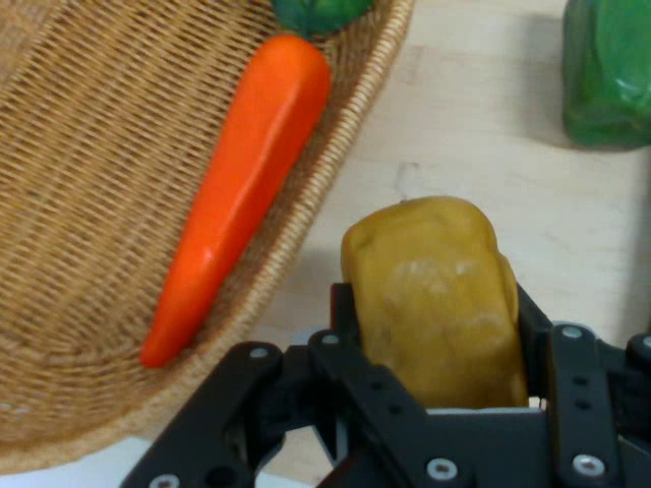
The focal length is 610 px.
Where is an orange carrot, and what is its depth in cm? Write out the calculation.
Pixel: (238, 193)
Endpoints: (177, 355), (303, 39)
Apparent span = √((303 − 177)² + (355 − 39)²) = 340 px
True span ≈ 16.5 cm
Distance = focal length × true span / apparent span = 610 × 16.5 / 340 = 29.6 cm
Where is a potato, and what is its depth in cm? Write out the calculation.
Pixel: (437, 301)
Endpoints: (356, 313), (518, 297)
Apparent span = √((518 − 356)² + (313 − 297)²) = 163 px
True span ≈ 4.5 cm
Distance = focal length × true span / apparent span = 610 × 4.5 / 163 = 16.8 cm
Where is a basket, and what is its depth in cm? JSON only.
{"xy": [80, 163], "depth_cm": 34.2}
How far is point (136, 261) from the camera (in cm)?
32.3
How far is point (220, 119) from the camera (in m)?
0.34
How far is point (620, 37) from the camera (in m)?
0.26
